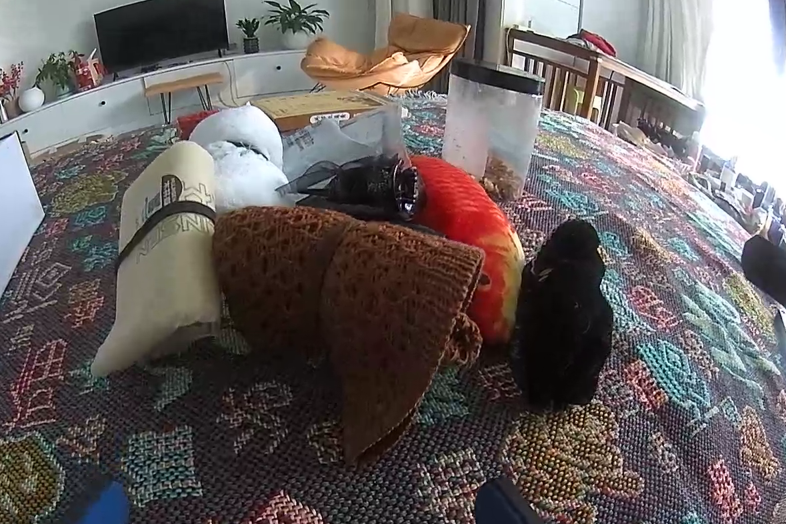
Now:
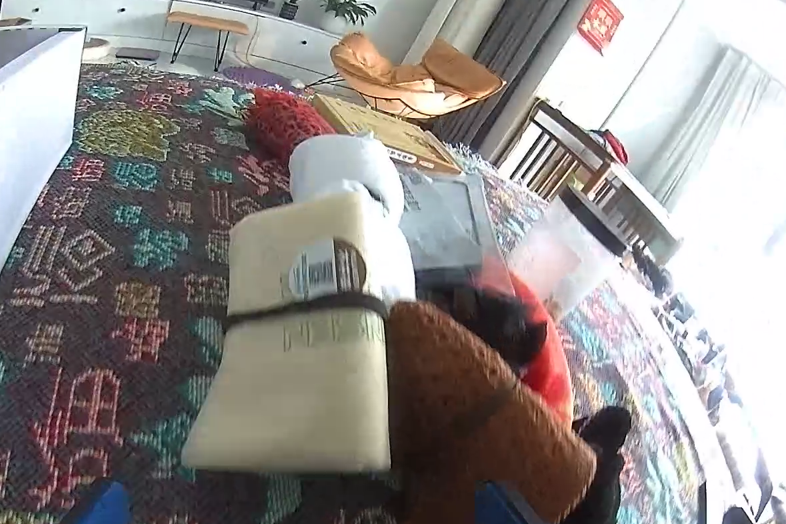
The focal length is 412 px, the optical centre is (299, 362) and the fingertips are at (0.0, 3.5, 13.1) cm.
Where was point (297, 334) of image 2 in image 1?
[143, 250]
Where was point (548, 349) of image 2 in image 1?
[446, 194]
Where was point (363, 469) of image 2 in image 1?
[181, 322]
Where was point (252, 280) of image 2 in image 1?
[123, 233]
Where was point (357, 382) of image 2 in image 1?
[174, 260]
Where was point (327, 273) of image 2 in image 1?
[157, 201]
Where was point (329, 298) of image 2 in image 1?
[155, 215]
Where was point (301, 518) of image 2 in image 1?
[189, 399]
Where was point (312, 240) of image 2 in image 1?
[151, 186]
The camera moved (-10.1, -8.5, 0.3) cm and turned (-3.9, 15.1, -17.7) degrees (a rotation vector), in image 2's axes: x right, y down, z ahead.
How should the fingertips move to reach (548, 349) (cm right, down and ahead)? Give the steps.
Same point in image 1: (446, 194)
Lens distortion: too large to triangulate
Depth ~ 23.3 cm
Right of the camera ~ 16.2 cm
Down from the camera ~ -0.9 cm
From the fingertips = (right, down, depth) - fingertips = (16.2, -0.9, 23.3) - (0.0, 3.5, 13.1) = (16.2, -4.4, 10.2) cm
Between the fingers? no
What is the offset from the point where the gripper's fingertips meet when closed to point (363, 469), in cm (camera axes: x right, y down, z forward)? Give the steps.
Same point in image 1: (181, 322)
Lens distortion: small
Corrected for the turn = (181, 322) rotated by (3.9, -15.1, 17.7) degrees = (76, 231)
Parallax in x = 76 - 363 = -287 px
Pixels from centre = 76 - 299 = -223 px
Depth = (focal length * move right - pixels from centre * move ahead) / parallax = (412 * (-10.1) - (-223) * 0.3) / (-287) = (-4161.2 - (-66.9)) / (-287) = -4094.3 / (-287) = 14.3 cm
Right of the camera = (x - centre x) * depth / focal length = (363 - 299) * 14.3 / 412 = 2.2 cm
Down from the camera = (y - centre y) * depth / focal length = (469 - 362) * 14.3 / 412 = 3.7 cm
From the fingertips = (right, down, depth) - fingertips = (2.2, 3.7, 14.3) - (0.0, 3.5, 13.1) = (2.2, 0.2, 1.2) cm
Between the fingers? maybe
